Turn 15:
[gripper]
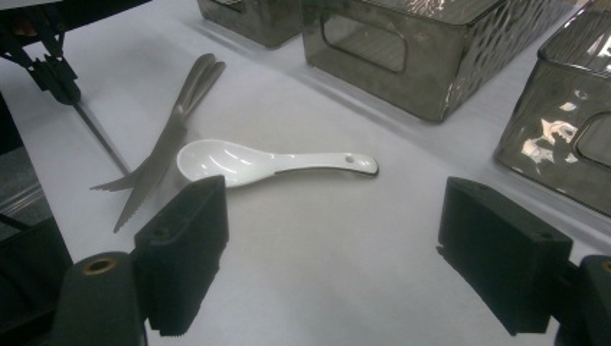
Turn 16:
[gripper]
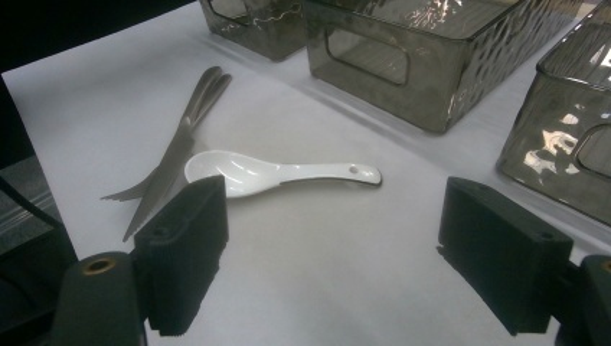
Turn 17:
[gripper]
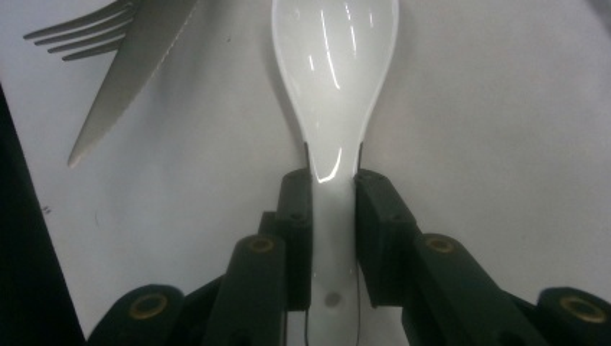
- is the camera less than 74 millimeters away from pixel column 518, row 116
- no
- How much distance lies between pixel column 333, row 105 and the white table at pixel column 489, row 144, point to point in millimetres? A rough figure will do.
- 62 millimeters
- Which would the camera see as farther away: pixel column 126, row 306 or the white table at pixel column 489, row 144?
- the white table at pixel column 489, row 144
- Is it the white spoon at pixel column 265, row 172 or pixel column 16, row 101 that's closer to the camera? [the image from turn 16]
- the white spoon at pixel column 265, row 172
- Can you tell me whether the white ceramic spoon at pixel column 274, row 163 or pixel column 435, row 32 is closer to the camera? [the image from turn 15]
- pixel column 435, row 32
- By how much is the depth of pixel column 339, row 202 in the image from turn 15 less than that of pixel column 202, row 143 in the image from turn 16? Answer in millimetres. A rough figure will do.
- 65 millimeters
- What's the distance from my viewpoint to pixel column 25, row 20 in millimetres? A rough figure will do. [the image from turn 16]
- 755 millimeters
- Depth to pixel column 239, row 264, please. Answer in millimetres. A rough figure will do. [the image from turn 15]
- 185 millimeters
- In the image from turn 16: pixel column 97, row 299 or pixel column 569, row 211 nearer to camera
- pixel column 97, row 299
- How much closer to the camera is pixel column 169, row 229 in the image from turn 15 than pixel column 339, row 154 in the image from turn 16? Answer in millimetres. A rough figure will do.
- 174 millimeters
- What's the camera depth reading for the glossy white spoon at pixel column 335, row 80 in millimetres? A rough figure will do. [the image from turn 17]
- 98 millimeters
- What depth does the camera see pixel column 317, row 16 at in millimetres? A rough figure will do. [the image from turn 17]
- 101 millimeters
